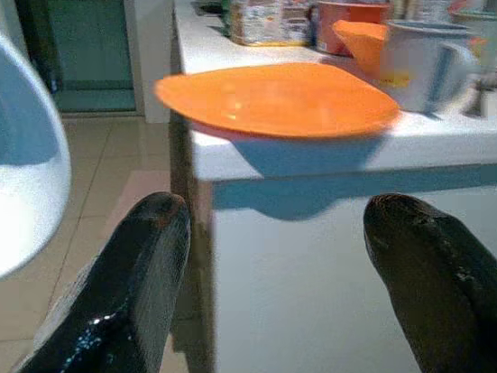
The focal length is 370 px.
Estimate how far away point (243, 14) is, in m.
0.63
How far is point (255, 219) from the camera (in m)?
0.34
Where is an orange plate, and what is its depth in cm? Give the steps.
Location: (290, 99)
Opposite edges: (161, 100), (393, 100)
Span in pixels = 393 - 161 = 232 px
Physical span ≈ 20.5 cm
Distance = focal length × physical span / span in pixels = 370 × 20.5 / 232 = 32.7 cm
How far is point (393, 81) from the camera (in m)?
0.36
